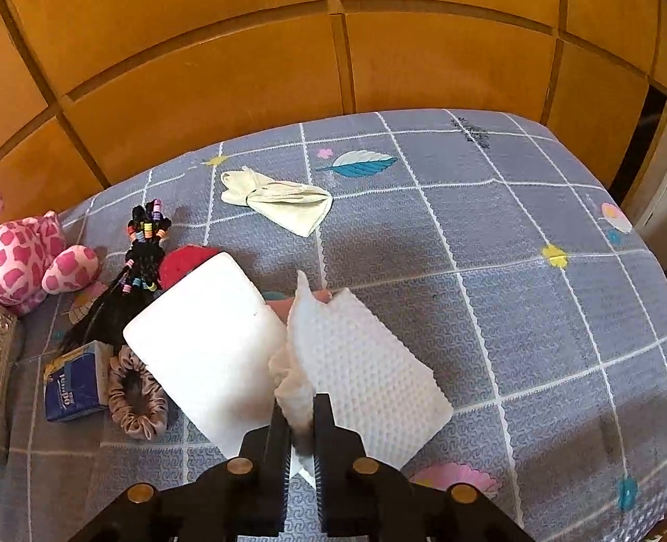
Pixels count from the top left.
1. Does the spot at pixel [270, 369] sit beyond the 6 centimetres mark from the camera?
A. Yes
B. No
A
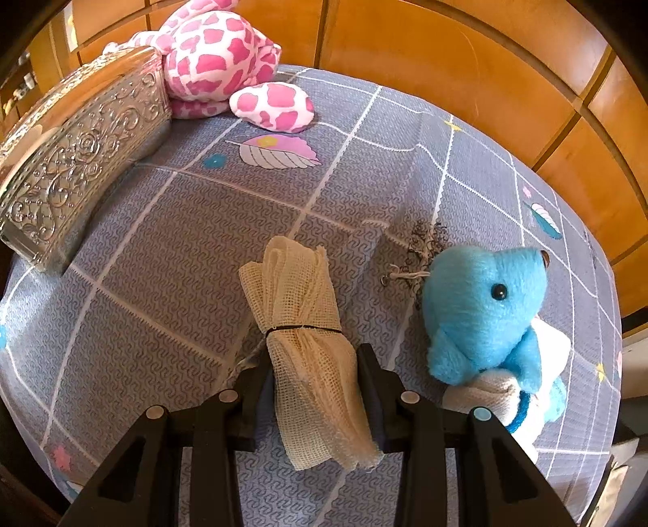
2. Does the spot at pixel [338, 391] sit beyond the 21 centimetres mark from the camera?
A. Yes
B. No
B
